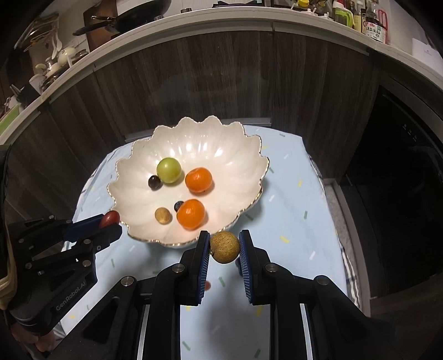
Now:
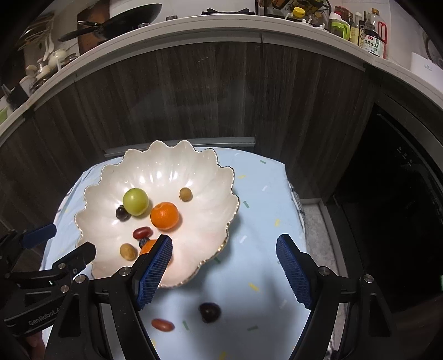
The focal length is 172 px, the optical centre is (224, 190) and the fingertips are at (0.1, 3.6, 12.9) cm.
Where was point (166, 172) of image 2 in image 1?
[195, 145]
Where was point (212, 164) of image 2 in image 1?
[239, 134]
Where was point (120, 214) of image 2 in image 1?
[152, 183]
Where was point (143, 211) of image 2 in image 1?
[176, 178]
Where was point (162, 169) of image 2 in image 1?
[191, 141]
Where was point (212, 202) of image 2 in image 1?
[242, 167]
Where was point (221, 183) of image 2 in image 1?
[249, 149]
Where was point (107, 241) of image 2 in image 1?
[141, 208]
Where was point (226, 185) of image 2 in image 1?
[254, 151]
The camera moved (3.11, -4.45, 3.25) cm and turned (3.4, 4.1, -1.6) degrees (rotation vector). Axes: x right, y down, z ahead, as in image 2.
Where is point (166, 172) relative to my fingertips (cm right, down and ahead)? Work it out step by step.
Same point in image 1: (195, 145)
Lens distortion: too large to triangulate
Estimated depth ≈ 33.6 cm
Right of the camera ≈ -11.8 cm
Down from the camera ≈ -3.7 cm
From the fingertips = (right, down, depth) - fingertips = (-11.8, -3.7, 33.6) - (0.1, 3.6, 12.9) = (-11.9, -7.3, 20.7) cm
Between the fingers? no
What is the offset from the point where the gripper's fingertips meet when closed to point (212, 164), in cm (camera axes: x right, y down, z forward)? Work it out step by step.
Same point in image 1: (239, 134)
Lens distortion: too large to triangulate
Estimated depth ≈ 30.3 cm
Right of the camera = (x - centre x) × depth / focal length = (212 - 224) × 30.3 / 172 = -2.1 cm
Down from the camera = (y - centre y) × depth / focal length = (164 - 190) × 30.3 / 172 = -4.6 cm
From the fingertips = (right, down, depth) - fingertips = (-2.1, -4.6, 30.3) - (0.1, 3.6, 12.9) = (-2.2, -8.2, 17.4) cm
Between the fingers? no
